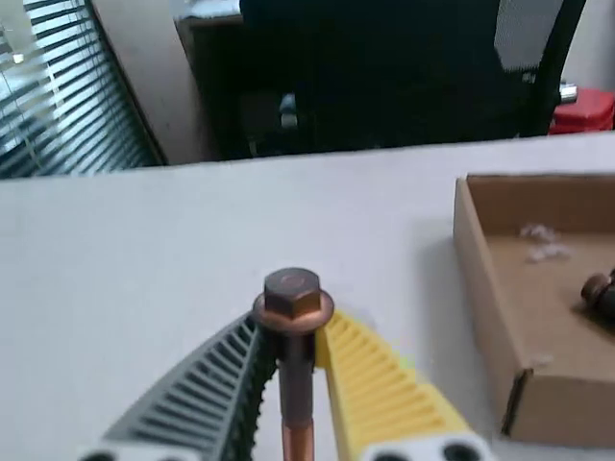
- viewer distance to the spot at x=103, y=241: 0.343 meters
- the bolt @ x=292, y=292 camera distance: 0.107 meters
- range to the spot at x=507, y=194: 0.282 meters
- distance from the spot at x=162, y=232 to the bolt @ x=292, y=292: 0.263 meters
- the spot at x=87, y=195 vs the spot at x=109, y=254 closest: the spot at x=109, y=254
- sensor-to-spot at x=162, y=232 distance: 0.345 meters
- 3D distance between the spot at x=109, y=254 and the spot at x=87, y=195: 0.112 meters
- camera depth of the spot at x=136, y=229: 0.354 meters
